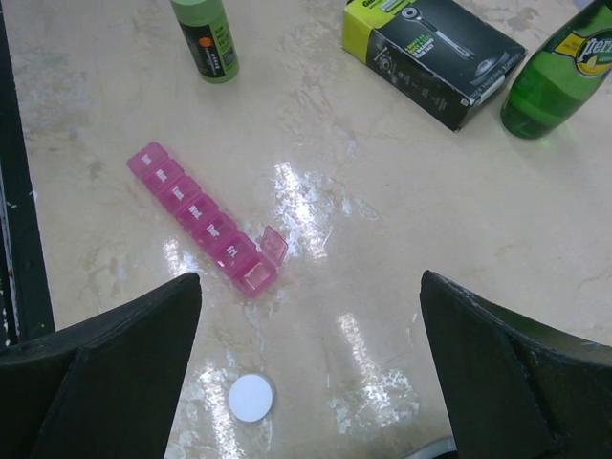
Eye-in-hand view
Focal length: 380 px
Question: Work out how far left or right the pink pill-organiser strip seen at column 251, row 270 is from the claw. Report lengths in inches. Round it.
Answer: 2 inches left

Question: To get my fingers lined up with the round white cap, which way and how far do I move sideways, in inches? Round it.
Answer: 2 inches left

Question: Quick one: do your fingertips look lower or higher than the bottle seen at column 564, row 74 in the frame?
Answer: lower

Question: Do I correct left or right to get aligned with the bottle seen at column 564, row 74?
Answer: right

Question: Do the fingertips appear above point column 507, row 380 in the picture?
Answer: yes

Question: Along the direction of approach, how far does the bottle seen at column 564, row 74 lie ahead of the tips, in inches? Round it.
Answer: 9 inches

